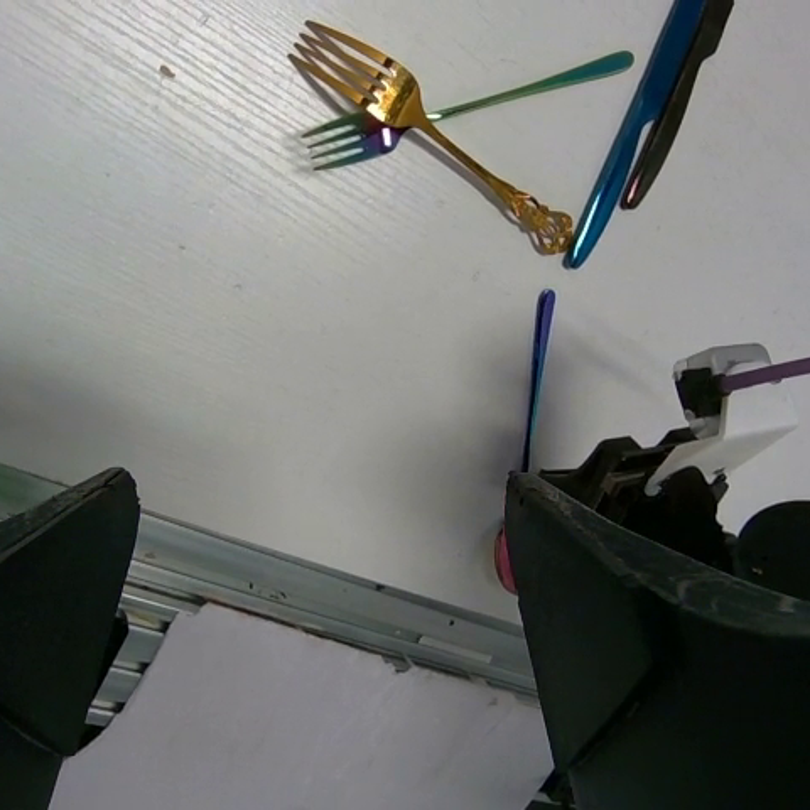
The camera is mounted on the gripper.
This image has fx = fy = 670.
From the fingertips, how far forward (along the gripper axis) is the iridescent fork located at (356, 139) (inches)?
9.6

How far should you strafe to line up with the iridescent fork located at (356, 139) (inches)?
0.4 right

